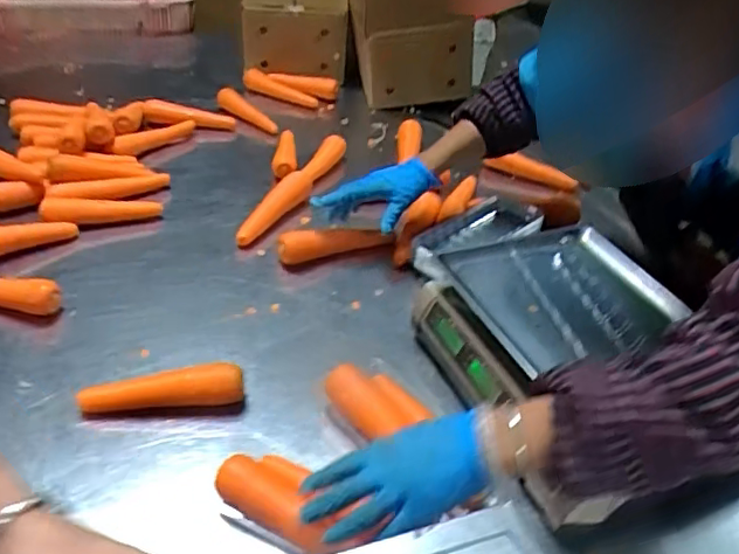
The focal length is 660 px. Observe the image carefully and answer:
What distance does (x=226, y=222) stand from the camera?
1.013 m

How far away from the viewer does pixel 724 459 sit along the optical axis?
1.558ft

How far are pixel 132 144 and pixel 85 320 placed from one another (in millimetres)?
433

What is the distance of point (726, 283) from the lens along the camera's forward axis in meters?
0.507

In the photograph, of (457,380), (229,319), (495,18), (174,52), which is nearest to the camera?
(457,380)

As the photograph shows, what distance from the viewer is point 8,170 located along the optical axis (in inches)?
40.32

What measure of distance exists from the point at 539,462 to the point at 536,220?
56.9cm

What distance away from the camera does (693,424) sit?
47.3cm

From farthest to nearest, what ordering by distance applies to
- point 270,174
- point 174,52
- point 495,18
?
point 174,52, point 495,18, point 270,174

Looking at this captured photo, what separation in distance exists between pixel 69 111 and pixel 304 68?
0.549 meters

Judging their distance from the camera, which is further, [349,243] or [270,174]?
[270,174]

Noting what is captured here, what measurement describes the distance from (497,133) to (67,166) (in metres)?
0.654

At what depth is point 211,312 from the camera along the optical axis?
0.865m

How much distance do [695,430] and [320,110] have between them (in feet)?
3.618

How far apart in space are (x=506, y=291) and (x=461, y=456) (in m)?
0.295

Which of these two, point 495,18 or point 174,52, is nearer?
point 495,18

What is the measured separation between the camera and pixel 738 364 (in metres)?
0.475

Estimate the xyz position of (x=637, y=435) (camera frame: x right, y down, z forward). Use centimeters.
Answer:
(19.3, 11.4, 47.7)

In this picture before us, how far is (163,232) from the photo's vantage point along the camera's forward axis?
3.284 ft

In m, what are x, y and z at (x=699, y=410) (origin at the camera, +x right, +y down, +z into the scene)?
(0.237, 0.096, 0.475)

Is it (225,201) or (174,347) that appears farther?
(225,201)

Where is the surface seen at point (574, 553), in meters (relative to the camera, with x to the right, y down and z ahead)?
(0.206, 0.278, 0.662)

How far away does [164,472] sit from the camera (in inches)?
26.17
